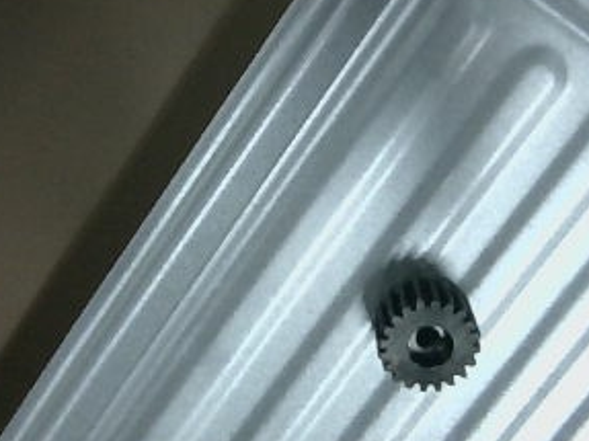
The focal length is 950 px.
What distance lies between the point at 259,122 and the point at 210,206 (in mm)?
21

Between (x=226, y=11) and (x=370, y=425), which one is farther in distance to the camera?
(x=370, y=425)

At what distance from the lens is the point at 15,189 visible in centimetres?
20.3

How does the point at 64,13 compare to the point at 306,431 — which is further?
the point at 306,431

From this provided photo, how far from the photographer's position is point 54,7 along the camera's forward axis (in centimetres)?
19.1

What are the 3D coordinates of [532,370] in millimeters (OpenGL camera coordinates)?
(53, -33, -210)

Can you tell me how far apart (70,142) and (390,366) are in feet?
0.263

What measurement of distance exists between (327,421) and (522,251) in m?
0.058

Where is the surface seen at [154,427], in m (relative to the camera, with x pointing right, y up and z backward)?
(-0.030, -0.046, -0.217)

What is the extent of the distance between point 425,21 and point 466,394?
0.083 meters

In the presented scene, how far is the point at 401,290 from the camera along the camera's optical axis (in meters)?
0.201

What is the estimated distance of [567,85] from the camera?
190 mm

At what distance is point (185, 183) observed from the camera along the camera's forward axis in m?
0.196

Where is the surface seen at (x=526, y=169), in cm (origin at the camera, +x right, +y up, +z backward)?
(4.8, 1.1, -19.6)

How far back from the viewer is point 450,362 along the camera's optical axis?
19.7 cm

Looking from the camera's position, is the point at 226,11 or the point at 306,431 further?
the point at 306,431

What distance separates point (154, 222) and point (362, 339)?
0.051 meters

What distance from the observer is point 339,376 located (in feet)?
0.694

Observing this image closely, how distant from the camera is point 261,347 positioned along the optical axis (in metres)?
0.210

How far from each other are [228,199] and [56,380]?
0.171 ft

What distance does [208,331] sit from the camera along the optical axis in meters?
0.209
